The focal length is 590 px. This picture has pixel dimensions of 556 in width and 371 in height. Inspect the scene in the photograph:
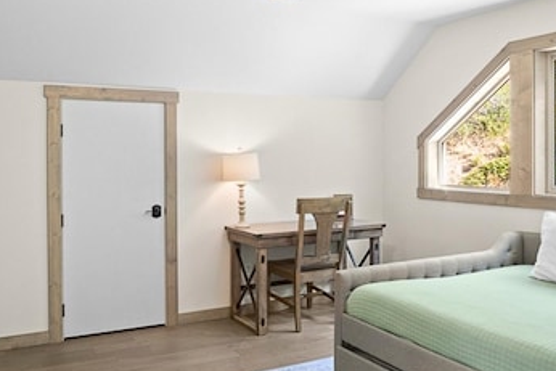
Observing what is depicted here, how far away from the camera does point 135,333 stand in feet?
14.5

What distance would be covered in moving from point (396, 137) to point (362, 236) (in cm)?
114

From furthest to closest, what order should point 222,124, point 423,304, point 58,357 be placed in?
point 222,124 → point 58,357 → point 423,304

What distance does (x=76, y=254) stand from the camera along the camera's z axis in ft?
14.0

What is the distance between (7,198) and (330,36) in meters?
2.66

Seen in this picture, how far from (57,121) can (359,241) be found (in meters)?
2.87

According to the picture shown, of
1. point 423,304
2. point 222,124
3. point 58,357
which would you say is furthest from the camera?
point 222,124

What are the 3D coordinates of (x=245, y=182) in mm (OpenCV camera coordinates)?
(-269, -31, 4786)

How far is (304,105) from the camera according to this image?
5219mm

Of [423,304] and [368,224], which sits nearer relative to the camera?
[423,304]

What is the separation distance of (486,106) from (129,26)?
9.23ft

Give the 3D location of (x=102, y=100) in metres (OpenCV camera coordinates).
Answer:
(-1.29, -0.63, 4.29)

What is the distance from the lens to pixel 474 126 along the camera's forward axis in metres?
4.79

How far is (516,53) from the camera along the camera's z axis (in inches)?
164

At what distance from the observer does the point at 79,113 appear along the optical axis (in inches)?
167

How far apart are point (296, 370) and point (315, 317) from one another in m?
1.17

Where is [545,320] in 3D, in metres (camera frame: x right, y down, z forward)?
(1.19, 0.59, 2.64)

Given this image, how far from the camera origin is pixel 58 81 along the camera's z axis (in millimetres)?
4103

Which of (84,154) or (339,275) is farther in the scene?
(84,154)

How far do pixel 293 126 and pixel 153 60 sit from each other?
1.45 metres

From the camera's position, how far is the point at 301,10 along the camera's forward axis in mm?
4254

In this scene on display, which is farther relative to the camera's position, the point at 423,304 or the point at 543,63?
the point at 543,63

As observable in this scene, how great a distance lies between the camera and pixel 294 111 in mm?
5176
